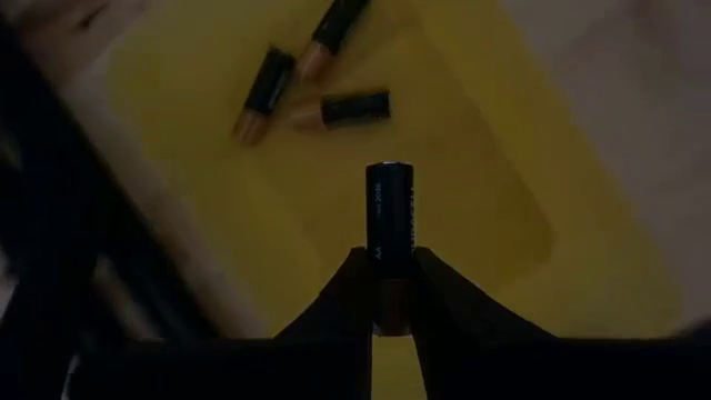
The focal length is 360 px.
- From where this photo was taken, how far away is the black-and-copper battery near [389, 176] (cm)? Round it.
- 10cm
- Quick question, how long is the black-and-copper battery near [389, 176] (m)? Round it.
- 0.04m
